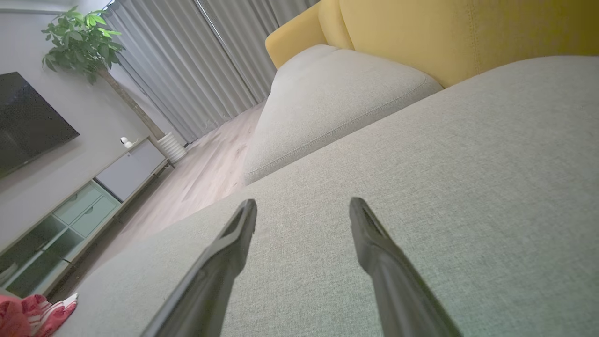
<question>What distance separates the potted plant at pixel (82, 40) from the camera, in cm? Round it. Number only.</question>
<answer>238</answer>
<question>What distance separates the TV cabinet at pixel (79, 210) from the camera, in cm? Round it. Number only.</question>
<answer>179</answer>
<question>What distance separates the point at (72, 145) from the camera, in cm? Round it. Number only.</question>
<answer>224</answer>
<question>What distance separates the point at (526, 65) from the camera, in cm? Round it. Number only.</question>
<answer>31</answer>
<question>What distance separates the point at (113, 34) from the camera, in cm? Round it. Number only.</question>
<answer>274</answer>
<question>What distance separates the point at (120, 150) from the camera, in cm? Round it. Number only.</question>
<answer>272</answer>
